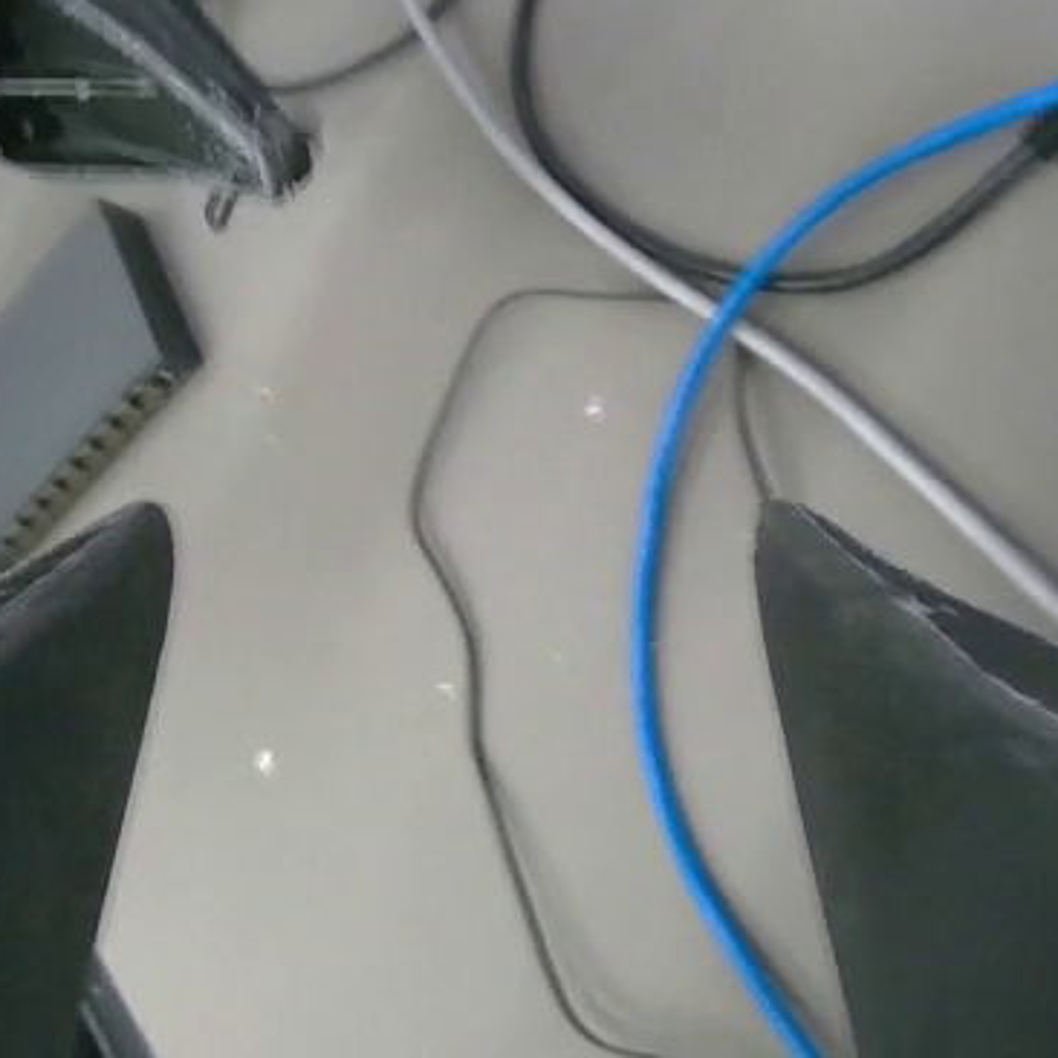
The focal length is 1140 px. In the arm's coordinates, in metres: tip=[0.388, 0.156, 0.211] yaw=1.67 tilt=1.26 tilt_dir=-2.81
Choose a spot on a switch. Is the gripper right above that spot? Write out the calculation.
Switch: pixel (62, 380)
Spot straight below the gripper: (886, 637)
Error right in the picture ~ -0.345 m
Error up in the picture ~ 0.128 m
Picture right, in the arm's axes = (cos(yaw), sin(yaw)) = (cos(1.67), sin(1.67)) = (-0.099, 0.995)
Picture up, in the arm's axes = (-sin(yaw), cos(yaw)) = (-0.995, -0.099)
Move = error right * picture right + error up * picture up = -0.345 * (-0.099, 0.995) + 0.128 * (-0.995, -0.099) = (-0.093, -0.356) m
Target = tip + move = (0.388, 0.156) + (-0.093, -0.356) = (0.295, -0.200) m
Length of the move = sqrt((-0.093)**2 + (-0.356)**2) = 0.368 m
Lined up (within 0.02 m)? 0.368 >= 0.02, so no
